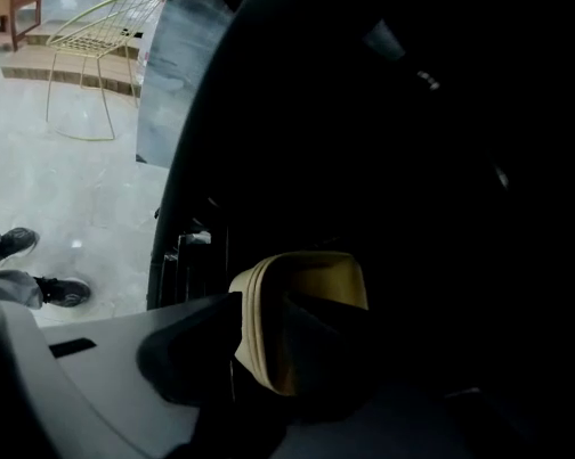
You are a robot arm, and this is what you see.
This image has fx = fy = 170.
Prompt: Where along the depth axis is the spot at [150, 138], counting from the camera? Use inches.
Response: Approximately 21.2 inches.

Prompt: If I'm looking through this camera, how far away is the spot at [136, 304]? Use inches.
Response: Approximately 20.3 inches.

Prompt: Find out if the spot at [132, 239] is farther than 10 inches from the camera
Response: Yes.

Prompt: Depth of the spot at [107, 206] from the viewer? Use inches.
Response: Approximately 19.9 inches.

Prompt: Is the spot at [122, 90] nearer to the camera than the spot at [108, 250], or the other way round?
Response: The spot at [108, 250].

